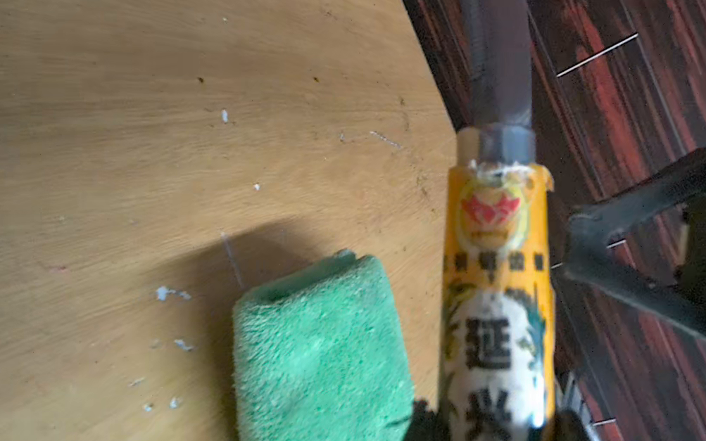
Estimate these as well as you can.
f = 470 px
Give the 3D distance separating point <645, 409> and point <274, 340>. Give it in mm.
Straight line: 596 millimeters.
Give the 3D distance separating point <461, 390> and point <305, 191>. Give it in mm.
Straight line: 295 millimeters.
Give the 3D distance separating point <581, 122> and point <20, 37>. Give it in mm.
Straight line: 539 millimeters.
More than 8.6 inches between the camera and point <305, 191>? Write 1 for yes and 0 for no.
1
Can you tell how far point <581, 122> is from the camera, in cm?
The camera is 56 centimeters from point <581, 122>.
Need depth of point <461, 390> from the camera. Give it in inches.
It's about 3 inches away.
